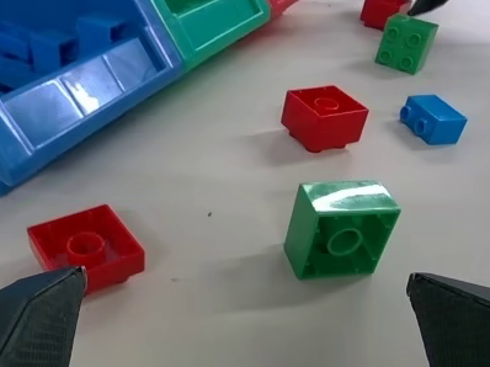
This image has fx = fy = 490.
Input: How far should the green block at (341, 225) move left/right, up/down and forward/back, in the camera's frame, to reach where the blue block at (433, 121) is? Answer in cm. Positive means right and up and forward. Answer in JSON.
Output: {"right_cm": 7.8, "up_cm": 6.4, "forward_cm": 9.8}
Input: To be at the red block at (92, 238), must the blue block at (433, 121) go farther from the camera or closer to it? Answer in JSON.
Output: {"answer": "closer"}
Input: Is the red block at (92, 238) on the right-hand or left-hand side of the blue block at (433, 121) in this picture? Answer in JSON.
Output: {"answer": "left"}
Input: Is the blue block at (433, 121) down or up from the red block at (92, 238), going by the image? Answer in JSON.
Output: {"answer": "up"}
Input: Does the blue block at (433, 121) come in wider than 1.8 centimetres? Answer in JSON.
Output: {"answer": true}
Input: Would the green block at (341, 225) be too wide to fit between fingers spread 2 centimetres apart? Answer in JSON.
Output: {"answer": true}
